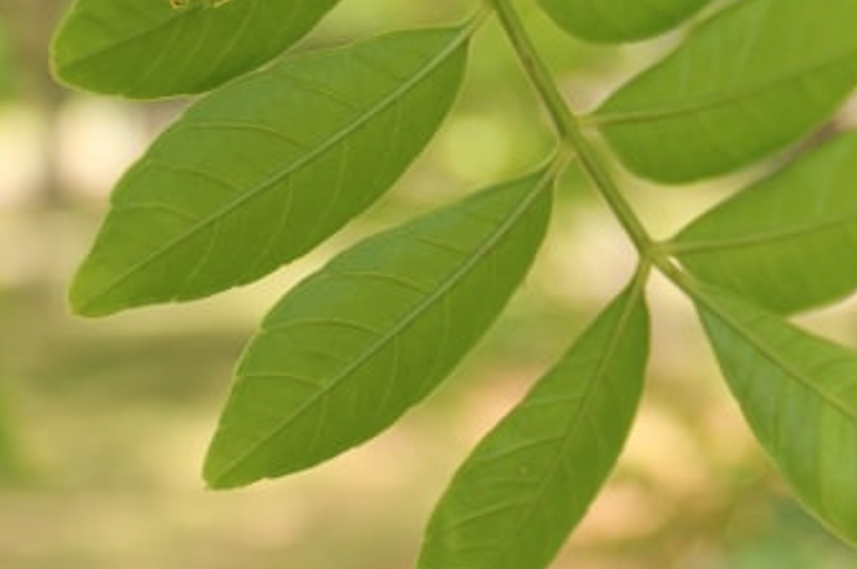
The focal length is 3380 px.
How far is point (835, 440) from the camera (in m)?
0.35
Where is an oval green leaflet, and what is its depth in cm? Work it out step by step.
Pixel: (268, 171)
Endpoints: (69, 298), (461, 44)
Size in the image = sqrt((461 - 69)^2 + (298 - 44)^2) = 467 px
Physical size: about 4.8 cm
Distance = focal length * physical size / size in the image = 3380 * 4.8 / 467 = 34.7 cm
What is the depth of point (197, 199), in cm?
34.3
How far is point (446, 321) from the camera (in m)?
0.35
